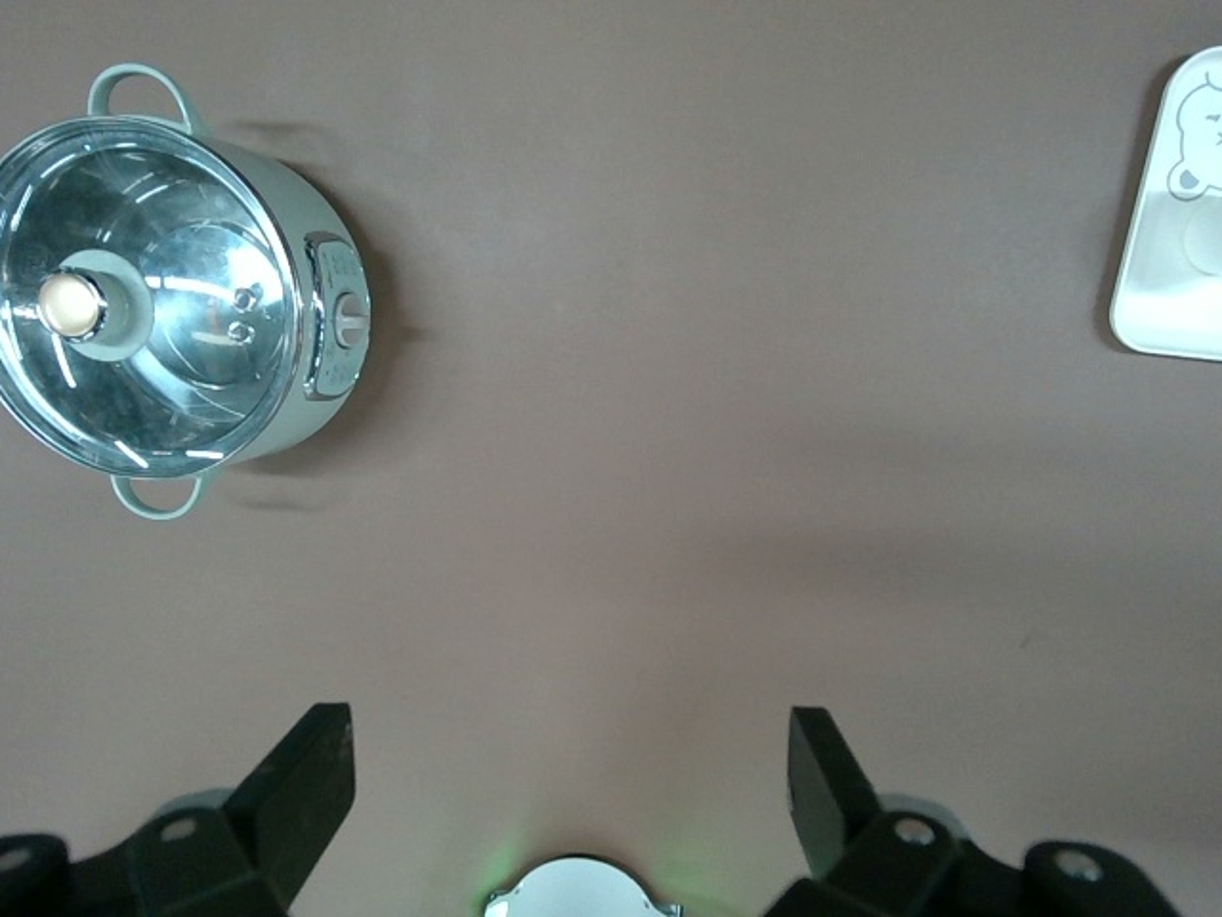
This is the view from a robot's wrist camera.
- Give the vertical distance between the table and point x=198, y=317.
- About 54 millimeters
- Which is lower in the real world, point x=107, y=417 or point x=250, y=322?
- Point x=250, y=322
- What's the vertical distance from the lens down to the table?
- About 623 millimeters
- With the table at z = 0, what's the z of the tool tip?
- About 475 millimeters
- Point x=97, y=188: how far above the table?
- About 95 millimeters
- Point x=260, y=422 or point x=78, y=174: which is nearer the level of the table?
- Point x=78, y=174
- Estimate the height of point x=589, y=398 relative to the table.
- About 0 millimeters
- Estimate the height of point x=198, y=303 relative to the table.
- About 53 millimeters
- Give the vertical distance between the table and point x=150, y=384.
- About 98 millimeters
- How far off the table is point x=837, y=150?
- About 0 millimeters
